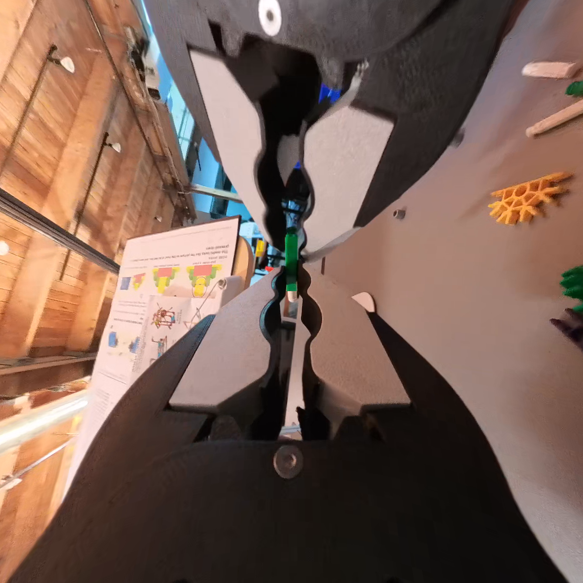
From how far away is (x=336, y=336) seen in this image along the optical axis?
8.4 cm

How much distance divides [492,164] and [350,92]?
0.559ft

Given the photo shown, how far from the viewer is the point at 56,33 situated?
2735 millimetres

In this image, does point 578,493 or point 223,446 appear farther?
point 578,493

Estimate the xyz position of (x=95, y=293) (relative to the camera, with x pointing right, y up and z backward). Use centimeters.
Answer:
(-321.6, -2.7, -400.7)

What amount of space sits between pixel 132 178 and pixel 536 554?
5723 millimetres

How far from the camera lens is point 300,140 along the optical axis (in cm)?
7.8

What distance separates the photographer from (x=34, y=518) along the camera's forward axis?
10.988 ft

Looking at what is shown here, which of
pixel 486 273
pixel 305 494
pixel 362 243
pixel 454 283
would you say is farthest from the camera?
pixel 362 243

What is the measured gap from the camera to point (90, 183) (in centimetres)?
371.2

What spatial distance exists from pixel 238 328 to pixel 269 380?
0.080ft

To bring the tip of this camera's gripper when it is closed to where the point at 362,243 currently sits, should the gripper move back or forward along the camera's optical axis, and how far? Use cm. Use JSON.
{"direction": "forward", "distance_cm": 19.3}

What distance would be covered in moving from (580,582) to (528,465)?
40 mm

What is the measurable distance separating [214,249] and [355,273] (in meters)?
0.20

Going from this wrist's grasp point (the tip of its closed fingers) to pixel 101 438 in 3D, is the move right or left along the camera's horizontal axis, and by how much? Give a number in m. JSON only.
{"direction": "left", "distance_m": 0.044}

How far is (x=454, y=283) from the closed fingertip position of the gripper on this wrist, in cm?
13.0

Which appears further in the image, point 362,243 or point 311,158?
point 362,243

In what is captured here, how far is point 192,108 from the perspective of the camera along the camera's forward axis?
91 millimetres

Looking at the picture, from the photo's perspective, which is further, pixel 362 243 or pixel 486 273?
pixel 362 243

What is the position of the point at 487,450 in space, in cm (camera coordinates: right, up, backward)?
(4.4, -3.5, -5.4)

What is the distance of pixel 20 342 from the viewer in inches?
104.57

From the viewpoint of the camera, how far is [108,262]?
371.7cm

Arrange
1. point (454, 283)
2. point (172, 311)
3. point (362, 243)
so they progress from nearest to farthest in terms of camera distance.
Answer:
point (454, 283)
point (172, 311)
point (362, 243)

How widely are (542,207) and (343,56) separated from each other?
0.515 feet

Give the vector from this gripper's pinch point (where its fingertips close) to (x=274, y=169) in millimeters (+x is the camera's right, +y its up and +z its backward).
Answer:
(-8, 39, 43)

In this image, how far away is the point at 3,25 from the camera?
6.604ft

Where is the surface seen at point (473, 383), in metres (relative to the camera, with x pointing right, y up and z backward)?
(0.119, -0.060, -0.160)
